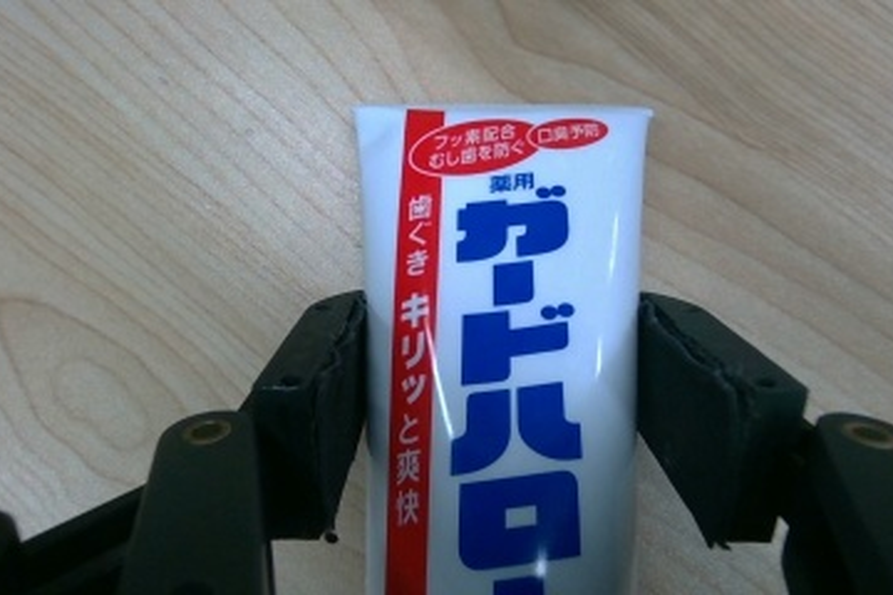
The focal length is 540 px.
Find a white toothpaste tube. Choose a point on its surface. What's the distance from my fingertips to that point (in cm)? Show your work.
Where the fingertips would meet: pixel (495, 338), depth ≈ 11.2 cm
White toothpaste tube: pixel (502, 184), depth ≈ 9.7 cm
Forward = object depth - fingertip depth = 9.7 - 11.2 = -1.5 cm
Right of the fingertips ≈ 0.0 cm
Down from the fingertips ≈ -2.9 cm
Distance = sqrt(forward^2 + right^2 + down^2) = sqrt((-1.5)^2 + 0.0^2 + (-2.9)^2) = 3.3 cm
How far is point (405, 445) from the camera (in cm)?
8.2
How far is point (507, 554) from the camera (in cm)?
7.6
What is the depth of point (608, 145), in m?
0.10
